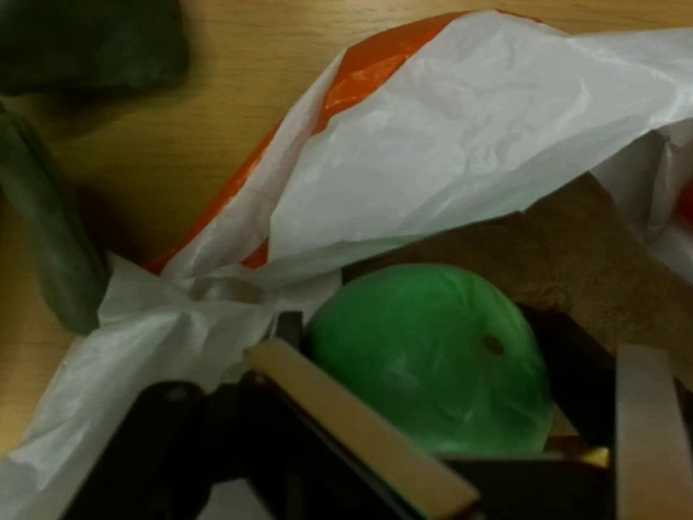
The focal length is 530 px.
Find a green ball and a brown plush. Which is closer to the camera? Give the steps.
Green ball: at (420, 336), depth ≈ 12.9 cm
Brown plush: at (558, 253), depth ≈ 18.9 cm
Comparison: 12.9 < 18.9
Closer to the camera: green ball
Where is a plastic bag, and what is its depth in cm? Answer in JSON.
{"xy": [494, 105], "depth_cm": 15.7}
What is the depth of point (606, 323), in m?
0.18
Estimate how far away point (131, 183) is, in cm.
22.6
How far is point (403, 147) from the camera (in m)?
0.16
